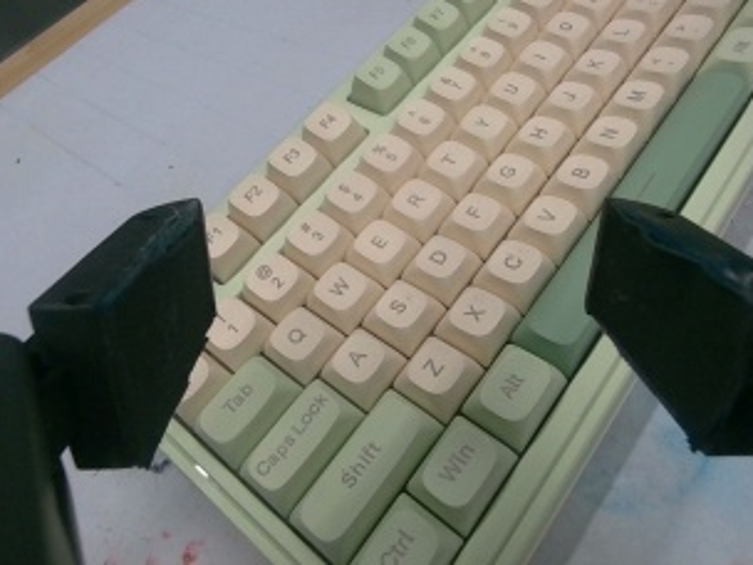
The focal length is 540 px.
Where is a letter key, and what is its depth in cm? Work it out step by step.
Position in the image: (432, 268)
Opposite edges: (419, 253), (465, 282)
Apparent span = sqrt((465 - 419)^2 + (282 - 253)^2) = 54 px
Actual span: about 1.6 cm
Depth = focal length * actual span / apparent span = 540 * 1.6 / 54 = 16.0 cm
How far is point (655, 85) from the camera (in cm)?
17.4
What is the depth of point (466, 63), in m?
0.196
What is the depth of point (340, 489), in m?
0.128
